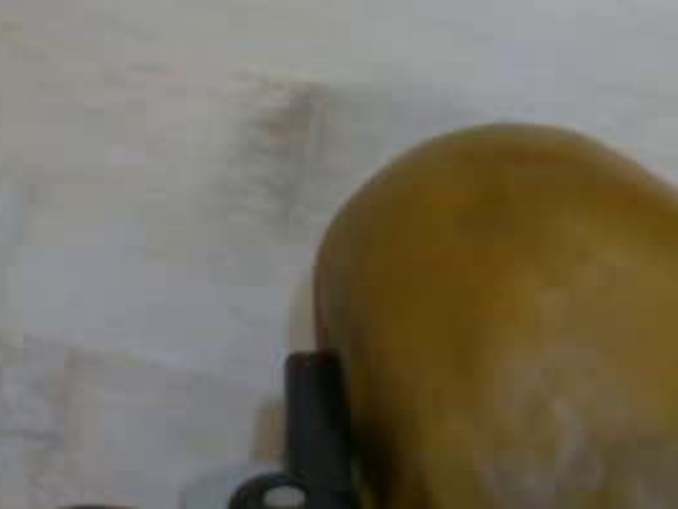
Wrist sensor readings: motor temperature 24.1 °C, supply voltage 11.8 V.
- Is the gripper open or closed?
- This cannot be clearly determined.
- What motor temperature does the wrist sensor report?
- The reported motor temperature is 24.1 °C.
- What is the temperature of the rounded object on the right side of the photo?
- The temperature of the object cannot be determined from the photo.
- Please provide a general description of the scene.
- A large, smooth, rounded object of yellowish-brown colour occupies the right side of the view and extends beyond the frame. A black part is visible beside it at the bottom, and the background is a pale, whitish surface with faint brownish marks. The image is rather blurry.
- how far is it the potato @ (576, 344) to the spot at pixel (390, 11)
- Approximately 96 mm
